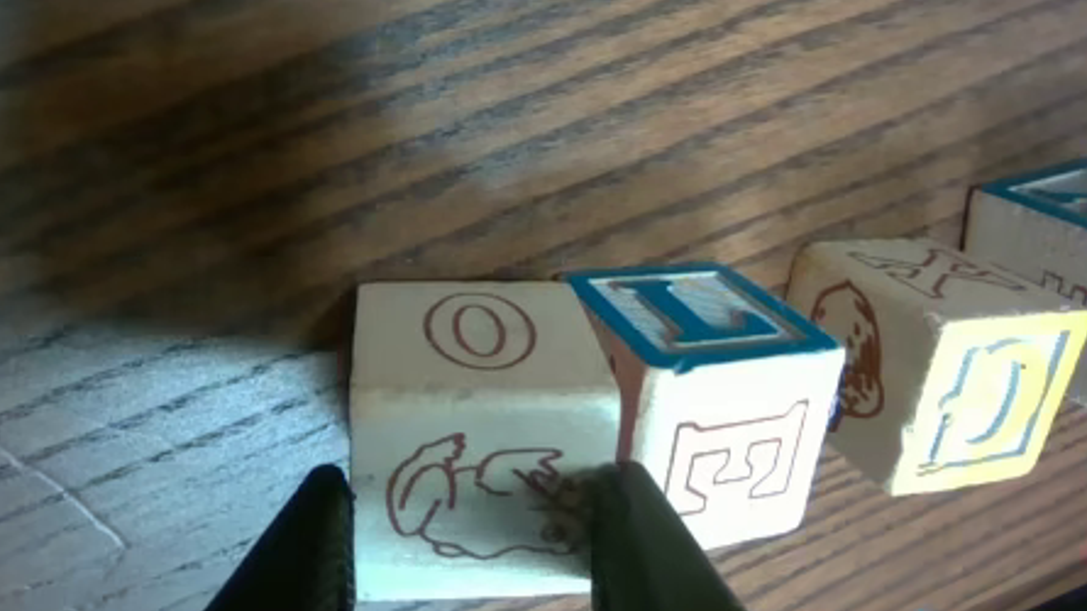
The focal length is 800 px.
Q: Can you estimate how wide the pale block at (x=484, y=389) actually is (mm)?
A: Looks like 29 mm.
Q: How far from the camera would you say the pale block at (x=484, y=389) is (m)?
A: Maybe 0.088 m.
